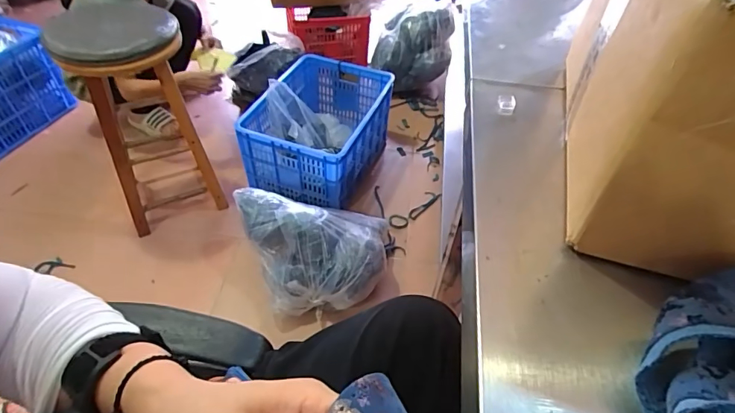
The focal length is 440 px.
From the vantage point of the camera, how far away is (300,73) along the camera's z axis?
1.713 m

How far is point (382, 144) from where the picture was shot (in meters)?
1.708

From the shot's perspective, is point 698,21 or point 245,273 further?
point 245,273

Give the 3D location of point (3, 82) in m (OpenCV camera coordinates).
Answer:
(-1.347, -0.459, 1.644)

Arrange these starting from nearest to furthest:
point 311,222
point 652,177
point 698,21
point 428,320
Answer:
point 698,21 → point 652,177 → point 428,320 → point 311,222

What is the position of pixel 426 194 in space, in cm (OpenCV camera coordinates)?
(21.2, -4.1, 159.4)

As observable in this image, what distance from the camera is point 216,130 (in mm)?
1853

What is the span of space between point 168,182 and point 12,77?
73.3 cm

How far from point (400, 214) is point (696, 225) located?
4.050 ft

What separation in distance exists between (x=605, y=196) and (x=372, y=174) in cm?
133.2

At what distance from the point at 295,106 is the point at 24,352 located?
132.0 cm

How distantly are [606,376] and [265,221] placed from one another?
0.925m

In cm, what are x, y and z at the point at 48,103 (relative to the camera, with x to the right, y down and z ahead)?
(-131.7, -42.3, 183.3)

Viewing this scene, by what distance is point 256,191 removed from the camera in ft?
4.058

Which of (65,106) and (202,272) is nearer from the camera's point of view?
(202,272)

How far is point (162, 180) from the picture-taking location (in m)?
1.601

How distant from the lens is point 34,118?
179.0 cm

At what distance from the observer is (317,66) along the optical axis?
170.3 cm

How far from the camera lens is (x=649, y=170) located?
0.295 meters

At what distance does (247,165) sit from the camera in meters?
1.485

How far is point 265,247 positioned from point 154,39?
0.575m

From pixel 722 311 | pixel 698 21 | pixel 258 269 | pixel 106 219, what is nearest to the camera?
pixel 698 21

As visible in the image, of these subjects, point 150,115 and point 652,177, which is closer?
point 652,177
